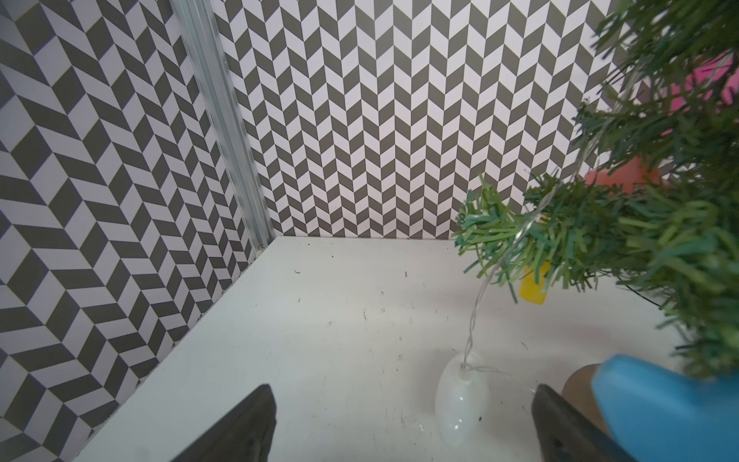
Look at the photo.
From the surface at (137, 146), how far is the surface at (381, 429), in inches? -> 15.8 inches
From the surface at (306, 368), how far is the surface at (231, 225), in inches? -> 13.1 inches
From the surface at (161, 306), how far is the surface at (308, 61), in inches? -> 15.6 inches
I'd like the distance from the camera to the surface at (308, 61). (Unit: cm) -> Roughly 40.7 centimeters from the viewpoint.
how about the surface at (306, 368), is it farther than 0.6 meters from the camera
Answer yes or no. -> No
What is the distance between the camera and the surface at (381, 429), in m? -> Estimated at 0.223 meters.
